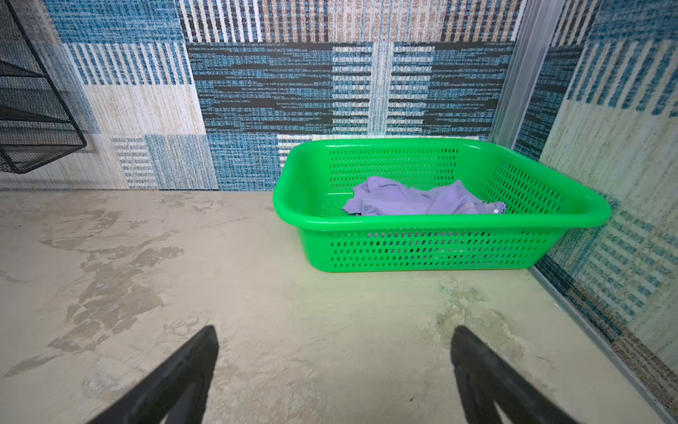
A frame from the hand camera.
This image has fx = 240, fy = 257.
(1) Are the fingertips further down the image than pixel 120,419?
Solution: no
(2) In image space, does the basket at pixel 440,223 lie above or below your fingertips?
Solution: above
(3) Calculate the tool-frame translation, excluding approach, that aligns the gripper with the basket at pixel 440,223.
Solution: right 10.2 cm, down 2.6 cm
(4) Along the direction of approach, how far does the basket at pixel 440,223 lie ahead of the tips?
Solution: approx. 13.4 cm
